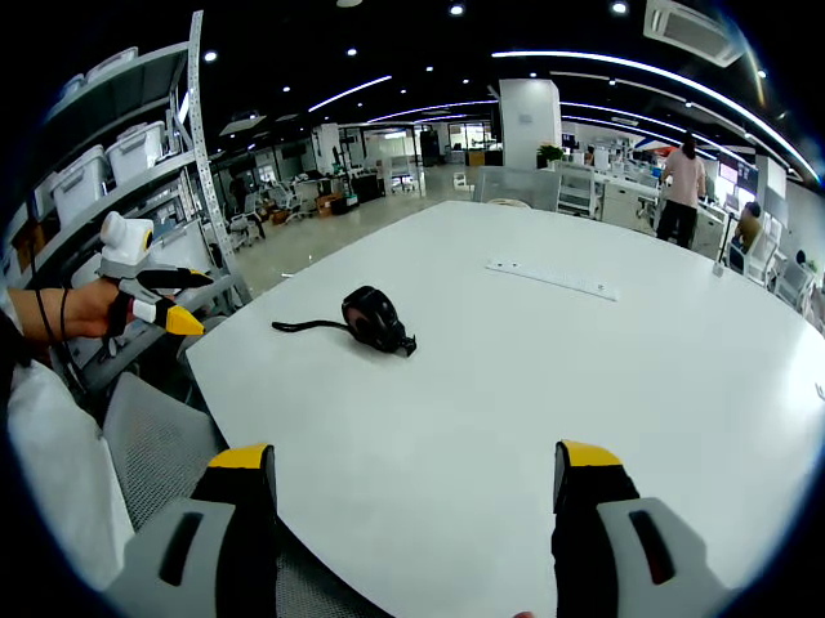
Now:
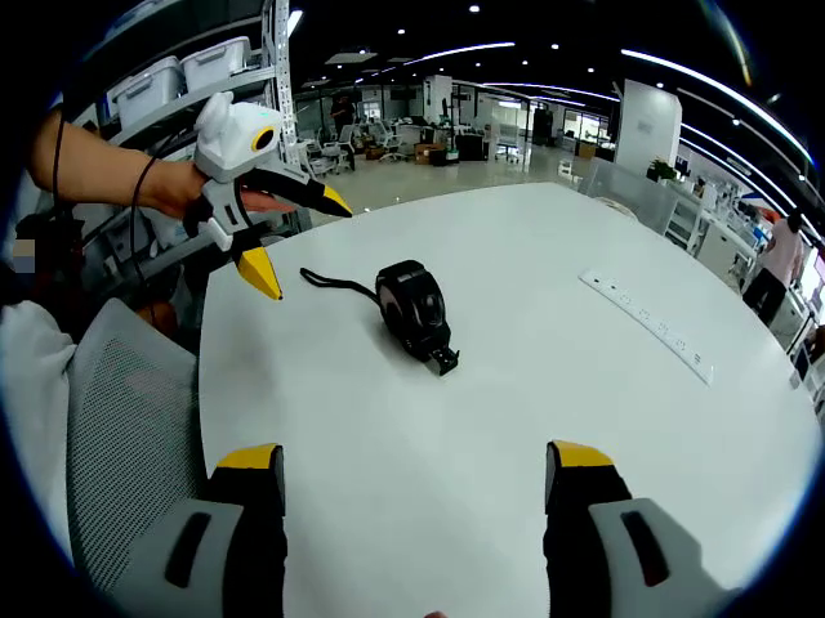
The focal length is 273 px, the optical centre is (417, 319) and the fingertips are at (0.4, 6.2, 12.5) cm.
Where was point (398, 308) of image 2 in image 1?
[366, 319]
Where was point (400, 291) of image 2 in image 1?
[363, 307]
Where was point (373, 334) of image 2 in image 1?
[348, 348]
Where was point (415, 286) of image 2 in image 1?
[373, 300]
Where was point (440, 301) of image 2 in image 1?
[391, 306]
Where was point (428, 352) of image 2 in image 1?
[395, 343]
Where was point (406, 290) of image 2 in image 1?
[367, 305]
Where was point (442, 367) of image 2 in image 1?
[407, 351]
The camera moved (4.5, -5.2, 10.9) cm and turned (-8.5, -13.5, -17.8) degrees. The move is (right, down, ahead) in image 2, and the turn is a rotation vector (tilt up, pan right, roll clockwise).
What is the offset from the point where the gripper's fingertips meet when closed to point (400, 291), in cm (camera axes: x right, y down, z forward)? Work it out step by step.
Match in image 1: (363, 307)
Lens distortion: small
With the camera's turn undone = (363, 307) rotated by (8.5, 13.5, 17.8) degrees = (439, 261)
Parallax in x = 439 - 400 = 39 px
Pixels from centre = 439 - 417 = 22 px
Depth = (focal length · move right - pixels from centre · move ahead) / parallax = (273 · 4.5 - 22 · 10.9) / 39 = (1228.5 - 239.8) / 39 = 988.7 / 39 = 25.4 cm
Right of the camera = (x - centre x) · depth / focal length = (400 - 417) · 25.4 / 273 = -1.6 cm
Down from the camera = (y - centre y) · depth / focal length = (291 - 319) · 25.4 / 273 = -2.6 cm
Offset = (right, down, depth) - fingertips = (-1.6, -2.6, 25.4) - (0.4, 6.2, 12.5) = (-2.0, -8.8, 12.9) cm
Is that point where the fingertips would close? no
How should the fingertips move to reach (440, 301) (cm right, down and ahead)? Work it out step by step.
Match in image 1: (391, 306)
Lens distortion: small
With the camera's turn undone = (391, 306) rotated by (8.5, 13.5, 17.8) degrees = (467, 268)
Parallax in y = 268 - 301 = -33 px
Pixels from centre = 268 - 319 = -51 px
Depth = (focal length · move down - pixels from centre · move ahead) / parallax = (273 · (-5.2) - (-51) · 10.9) / (-33) = (-1419.6 - (-555.9)) / (-33) = -863.7 / (-33) = 26.2 cm
Right of the camera = (x - centre x) · depth / focal length = (440 - 417) · 26.2 / 273 = 2.2 cm
Down from the camera = (y - centre y) · depth / focal length = (301 - 319) · 26.2 / 273 = -1.7 cm
Offset = (right, down, depth) - fingertips = (2.2, -1.7, 26.2) - (0.4, 6.2, 12.5) = (1.8, -7.9, 13.7) cm
Is that point where the fingertips would close? no
